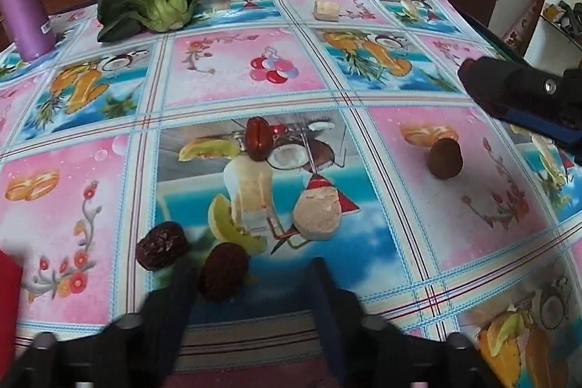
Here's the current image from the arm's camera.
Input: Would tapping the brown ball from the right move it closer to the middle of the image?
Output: yes
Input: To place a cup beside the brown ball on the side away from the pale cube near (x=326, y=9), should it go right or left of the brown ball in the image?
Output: right
